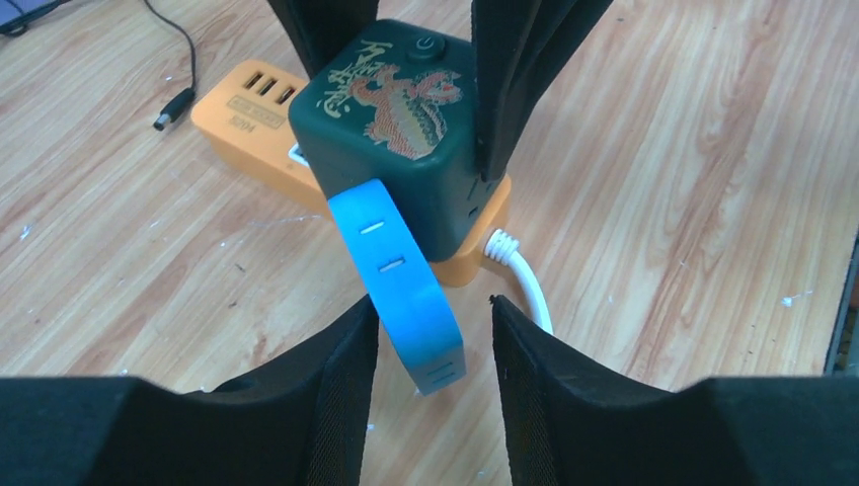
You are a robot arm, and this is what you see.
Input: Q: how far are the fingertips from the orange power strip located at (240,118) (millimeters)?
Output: 142 mm.
